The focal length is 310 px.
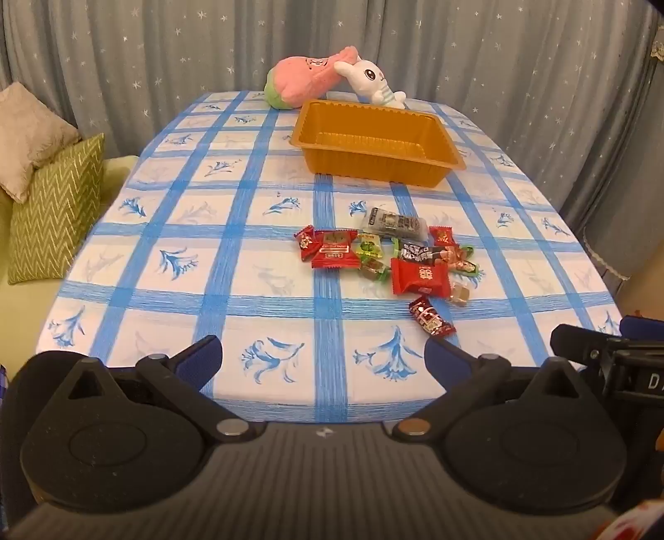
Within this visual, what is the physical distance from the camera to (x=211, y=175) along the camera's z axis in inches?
18.43

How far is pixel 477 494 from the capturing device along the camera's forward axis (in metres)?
0.038

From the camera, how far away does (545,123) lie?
0.918 meters

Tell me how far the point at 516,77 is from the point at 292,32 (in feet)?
2.511

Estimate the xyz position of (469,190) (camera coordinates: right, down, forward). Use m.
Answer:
(0.256, -0.127, 0.491)

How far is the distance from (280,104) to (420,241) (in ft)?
1.626

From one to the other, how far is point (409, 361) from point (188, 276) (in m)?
0.249

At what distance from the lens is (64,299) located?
278 millimetres

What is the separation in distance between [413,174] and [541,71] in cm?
94.7

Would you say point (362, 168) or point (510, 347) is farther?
point (362, 168)

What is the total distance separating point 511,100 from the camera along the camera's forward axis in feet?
2.798

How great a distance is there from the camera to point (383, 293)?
326 mm

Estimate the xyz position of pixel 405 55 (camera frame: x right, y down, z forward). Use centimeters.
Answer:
(24.5, -62.4, 76.0)

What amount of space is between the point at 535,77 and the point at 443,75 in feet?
1.355

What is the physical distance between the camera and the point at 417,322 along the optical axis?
301 millimetres

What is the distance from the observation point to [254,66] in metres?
0.797

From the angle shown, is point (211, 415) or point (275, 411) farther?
point (275, 411)

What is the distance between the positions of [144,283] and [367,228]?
273mm

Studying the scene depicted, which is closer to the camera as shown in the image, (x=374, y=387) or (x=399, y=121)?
(x=374, y=387)

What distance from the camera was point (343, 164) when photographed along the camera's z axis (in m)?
0.455

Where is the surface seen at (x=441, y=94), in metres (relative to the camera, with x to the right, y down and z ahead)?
(0.398, -0.567, 0.882)

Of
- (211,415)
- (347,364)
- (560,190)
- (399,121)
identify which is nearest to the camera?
(211,415)

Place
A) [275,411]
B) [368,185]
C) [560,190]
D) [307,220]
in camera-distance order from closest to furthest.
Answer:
[275,411] < [307,220] < [368,185] < [560,190]
